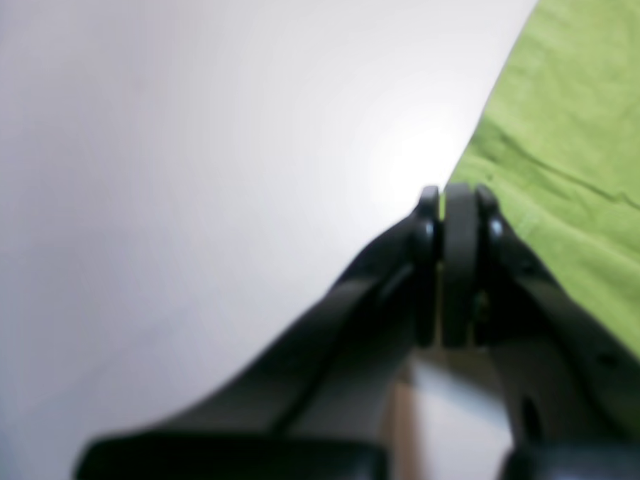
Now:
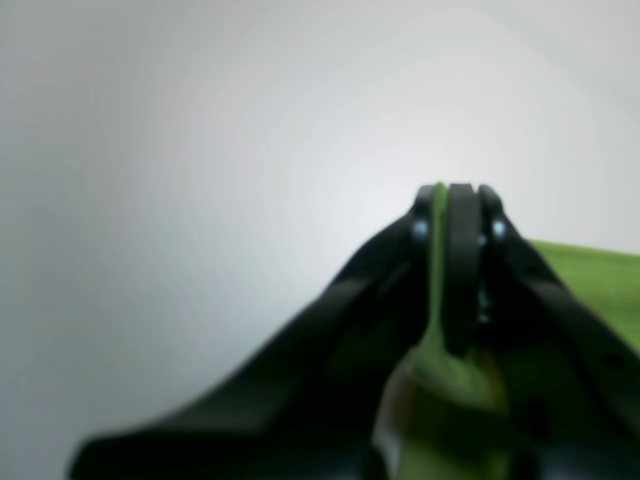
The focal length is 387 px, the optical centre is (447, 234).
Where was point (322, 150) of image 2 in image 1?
[473, 43]
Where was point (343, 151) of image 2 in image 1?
[487, 48]
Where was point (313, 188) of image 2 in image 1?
[463, 68]
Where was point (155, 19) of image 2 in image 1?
out of view
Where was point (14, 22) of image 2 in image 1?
out of view
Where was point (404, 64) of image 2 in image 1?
out of view
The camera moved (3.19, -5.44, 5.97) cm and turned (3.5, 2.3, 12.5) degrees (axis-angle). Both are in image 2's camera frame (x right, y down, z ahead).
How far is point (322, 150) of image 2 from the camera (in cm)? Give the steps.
In image 1: (473, 43)
Lens distortion: small
With the camera's turn undone = (473, 43) rotated by (-3.5, -2.3, -12.5) degrees = (419, 72)
Shift in x = 419 - 322 = 97 px
Pixels from centre = 419 - 447 = -28 px
Depth = (focal length · move right - pixels from centre · move ahead) / shift = (387 · 3.19 - (-28) · 5.97) / 97 = (1234.53 - (-167.16)) / 97 = 1401.69 / 97 = 14.5 cm
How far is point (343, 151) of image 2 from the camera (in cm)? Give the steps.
In image 1: (487, 48)
Lens distortion: small
With the camera's turn undone = (487, 48) rotated by (-3.5, -2.3, -12.5) degrees = (433, 74)
Shift in x = 433 - 343 = 90 px
Pixels from centre = 433 - 447 = -14 px
Depth = (focal length · move right - pixels from centre · move ahead) / shift = (387 · 3.19 - (-14) · 5.97) / 90 = (1234.53 - (-83.58)) / 90 = 1318.11 / 90 = 14.6 cm
